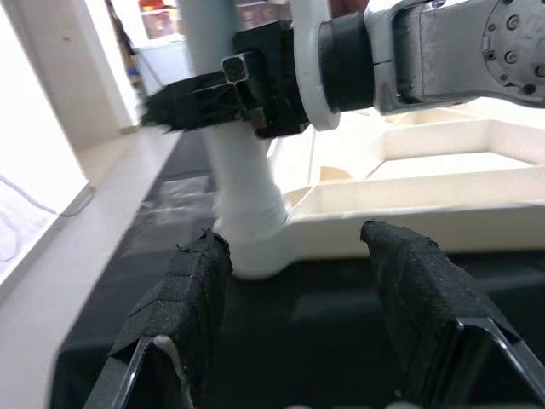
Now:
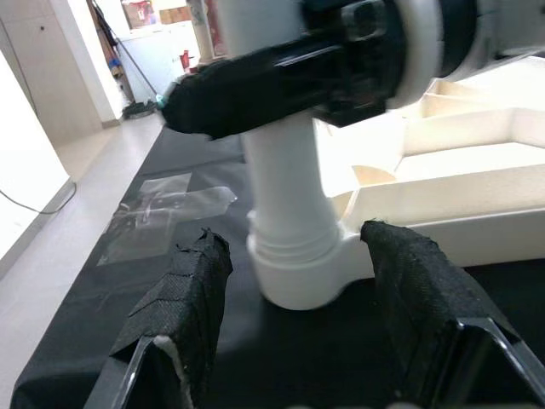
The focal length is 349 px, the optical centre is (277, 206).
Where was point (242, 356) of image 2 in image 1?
[252, 334]
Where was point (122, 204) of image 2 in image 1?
[142, 203]
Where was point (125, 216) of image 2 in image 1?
[147, 214]
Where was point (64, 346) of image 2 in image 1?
[96, 324]
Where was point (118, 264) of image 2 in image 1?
[142, 256]
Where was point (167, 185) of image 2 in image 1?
[185, 186]
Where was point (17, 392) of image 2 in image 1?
[57, 361]
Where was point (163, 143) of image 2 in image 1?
[181, 148]
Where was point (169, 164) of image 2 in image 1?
[186, 168]
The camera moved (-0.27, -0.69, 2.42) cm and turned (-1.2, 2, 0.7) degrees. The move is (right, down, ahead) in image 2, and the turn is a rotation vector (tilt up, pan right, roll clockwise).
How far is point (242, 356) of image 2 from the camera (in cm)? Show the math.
Same point in image 1: (252, 334)
Lens distortion: small
Without the rotation = (252, 334) rotated by (1.2, -2, -0.7) degrees = (241, 327)
Disparity in y = 327 − 356 = -29 px
Pixels from centre = 327 − 206 = 121 px
Depth = (focal length × move down − pixels from centre × move ahead) / disparity = (349 × (-0.69) − 121 × 2.42) / (-29) = (-240.81 − 292.82) / (-29) = -533.63 / (-29) = 18.4 cm
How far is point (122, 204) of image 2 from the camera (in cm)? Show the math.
Same point in image 1: (142, 203)
Lens distortion: small
Without the rotation = (142, 203) rotated by (1.2, -2, -0.7) degrees = (128, 197)
Disparity in y = 197 − 204 = -7 px, too small to triangulate
Estimated depth ≈ 35.1 cm
